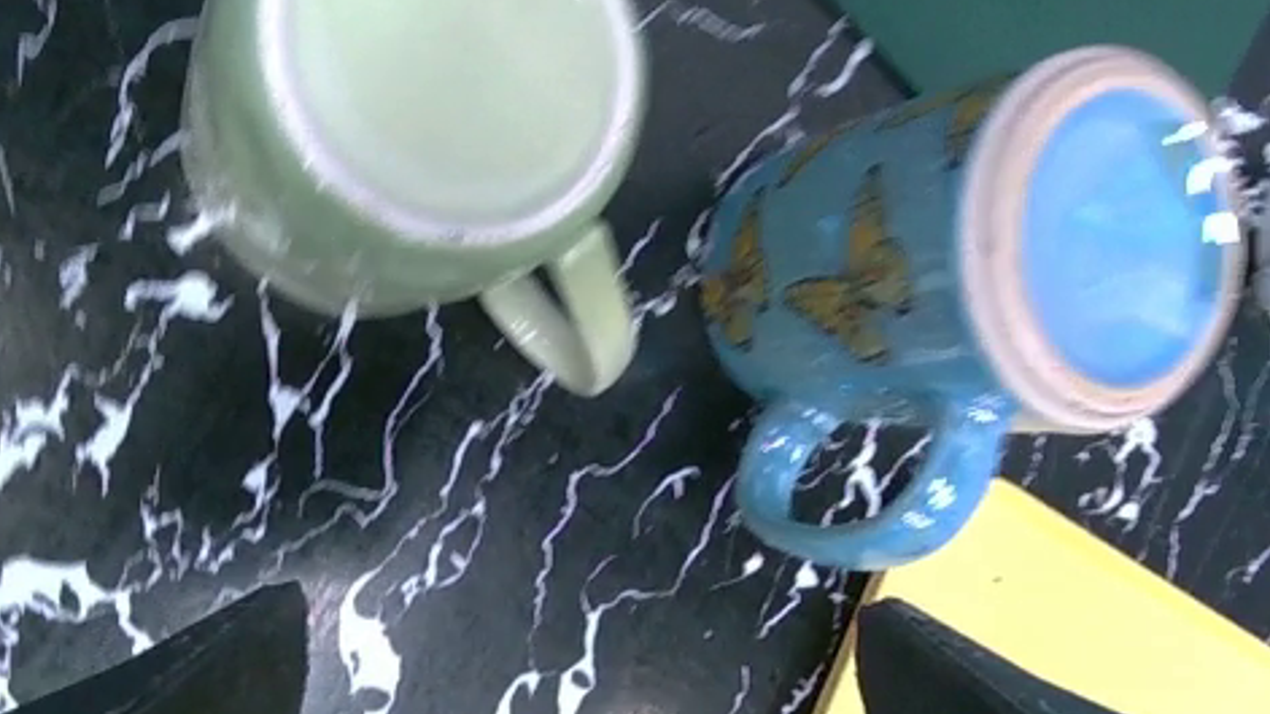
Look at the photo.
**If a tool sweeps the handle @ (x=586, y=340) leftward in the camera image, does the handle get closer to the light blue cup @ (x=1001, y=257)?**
no

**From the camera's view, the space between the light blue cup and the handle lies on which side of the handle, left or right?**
right

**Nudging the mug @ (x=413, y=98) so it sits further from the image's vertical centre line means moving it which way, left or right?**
left

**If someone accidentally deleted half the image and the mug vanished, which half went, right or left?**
left

